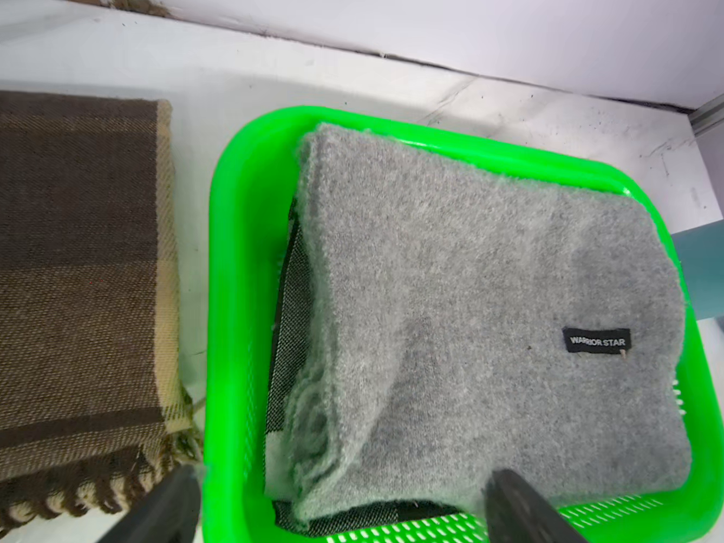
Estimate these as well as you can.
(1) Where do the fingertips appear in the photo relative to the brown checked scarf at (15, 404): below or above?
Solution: below
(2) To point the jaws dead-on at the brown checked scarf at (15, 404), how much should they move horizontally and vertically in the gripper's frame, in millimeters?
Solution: 173 to the left and 48 down
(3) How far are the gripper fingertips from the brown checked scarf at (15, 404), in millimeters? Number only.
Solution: 196
